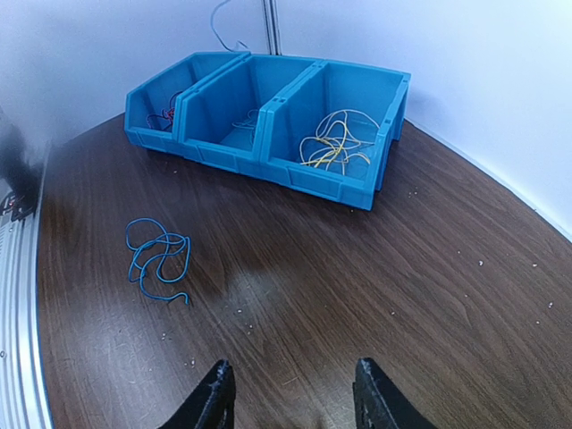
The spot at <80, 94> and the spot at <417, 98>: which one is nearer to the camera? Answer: the spot at <417, 98>
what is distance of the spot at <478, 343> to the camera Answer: 26 cm
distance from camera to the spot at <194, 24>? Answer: 69 cm
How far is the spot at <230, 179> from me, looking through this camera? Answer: 46 cm
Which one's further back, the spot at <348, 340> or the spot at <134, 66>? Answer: the spot at <134, 66>
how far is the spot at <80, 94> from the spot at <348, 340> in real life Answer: 83 cm
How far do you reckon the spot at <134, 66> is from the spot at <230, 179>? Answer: 51 cm
